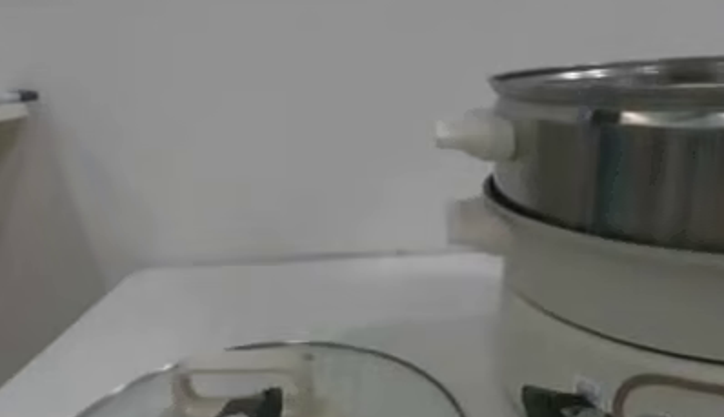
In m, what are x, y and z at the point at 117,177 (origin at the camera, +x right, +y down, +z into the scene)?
(-0.300, -0.037, 0.742)

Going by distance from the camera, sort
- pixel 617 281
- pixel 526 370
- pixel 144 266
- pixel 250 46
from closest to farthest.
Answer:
1. pixel 617 281
2. pixel 526 370
3. pixel 250 46
4. pixel 144 266

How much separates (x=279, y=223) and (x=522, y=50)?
347 mm

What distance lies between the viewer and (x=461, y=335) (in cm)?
52.2

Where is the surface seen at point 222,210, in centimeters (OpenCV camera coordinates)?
(-17.1, 0.3, 74.2)

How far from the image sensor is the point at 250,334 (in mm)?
553

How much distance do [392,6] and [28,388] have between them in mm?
514

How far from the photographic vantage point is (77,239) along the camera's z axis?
30.11 inches

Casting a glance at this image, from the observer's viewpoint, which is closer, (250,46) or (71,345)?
(71,345)

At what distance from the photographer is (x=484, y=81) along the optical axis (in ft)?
2.235

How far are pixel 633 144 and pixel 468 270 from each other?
1.332ft

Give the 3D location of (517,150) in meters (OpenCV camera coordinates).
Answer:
(0.091, -0.034, 0.353)

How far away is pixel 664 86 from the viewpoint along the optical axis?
26.6cm

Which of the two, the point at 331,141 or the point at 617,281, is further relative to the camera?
the point at 331,141

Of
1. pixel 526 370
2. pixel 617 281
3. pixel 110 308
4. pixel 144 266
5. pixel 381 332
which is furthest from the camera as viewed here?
pixel 144 266

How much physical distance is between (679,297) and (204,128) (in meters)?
0.570

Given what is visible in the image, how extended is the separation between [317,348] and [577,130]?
301 millimetres

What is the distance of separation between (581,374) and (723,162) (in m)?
0.137

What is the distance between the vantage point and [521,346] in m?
0.380

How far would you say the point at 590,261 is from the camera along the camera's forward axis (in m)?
0.312

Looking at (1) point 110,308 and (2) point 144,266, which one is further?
(2) point 144,266

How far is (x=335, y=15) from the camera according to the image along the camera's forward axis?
67.6 cm

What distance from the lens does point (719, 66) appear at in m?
0.482
